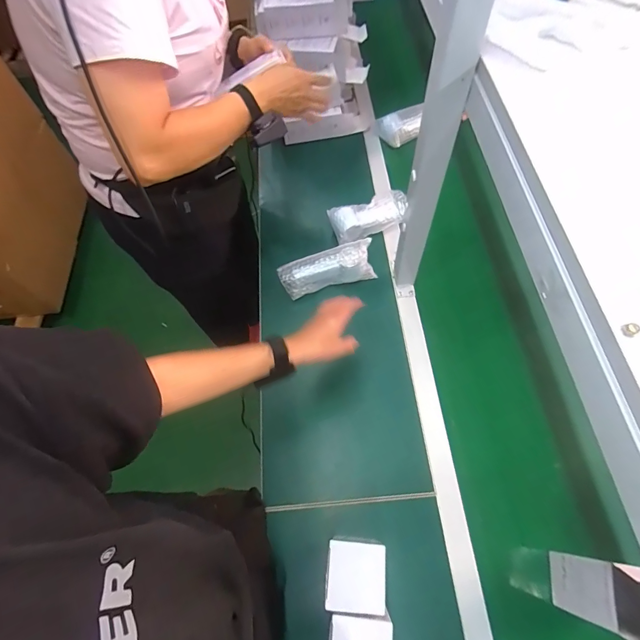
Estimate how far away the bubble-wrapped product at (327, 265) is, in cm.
83.2
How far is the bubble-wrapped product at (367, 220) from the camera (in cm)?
89.3
